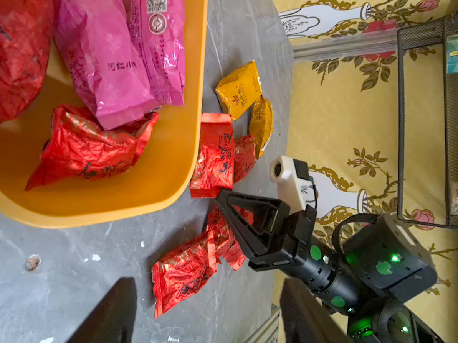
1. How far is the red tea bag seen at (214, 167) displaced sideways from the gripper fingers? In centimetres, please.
1.3 centimetres right
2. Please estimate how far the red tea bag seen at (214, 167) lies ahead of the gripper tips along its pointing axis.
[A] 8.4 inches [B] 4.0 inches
[A] 8.4 inches
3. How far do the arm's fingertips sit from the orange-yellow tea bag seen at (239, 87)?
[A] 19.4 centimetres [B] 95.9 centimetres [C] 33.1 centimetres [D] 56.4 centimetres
[C] 33.1 centimetres
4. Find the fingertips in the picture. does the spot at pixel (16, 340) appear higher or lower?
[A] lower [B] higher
[A] lower
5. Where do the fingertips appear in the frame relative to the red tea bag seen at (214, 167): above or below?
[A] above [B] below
[B] below
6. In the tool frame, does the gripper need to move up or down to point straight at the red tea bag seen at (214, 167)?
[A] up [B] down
[B] down
